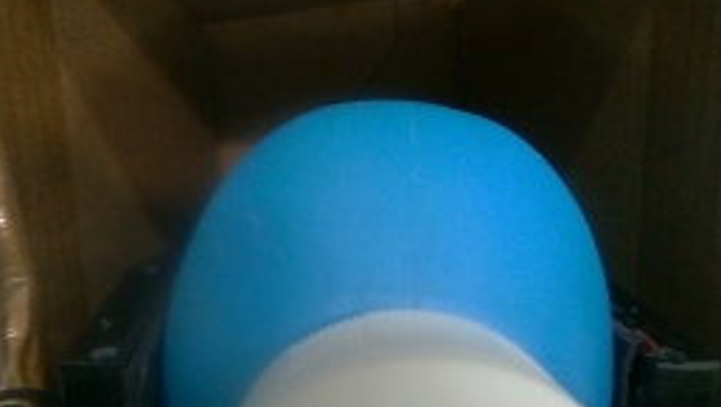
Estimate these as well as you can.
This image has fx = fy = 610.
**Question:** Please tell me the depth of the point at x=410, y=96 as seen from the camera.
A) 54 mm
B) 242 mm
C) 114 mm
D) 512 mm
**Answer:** B)

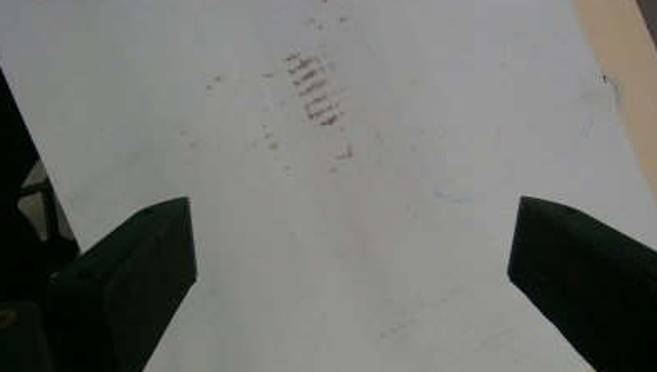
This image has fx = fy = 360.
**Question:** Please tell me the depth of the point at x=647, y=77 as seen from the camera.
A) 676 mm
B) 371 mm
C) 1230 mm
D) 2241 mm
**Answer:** B)

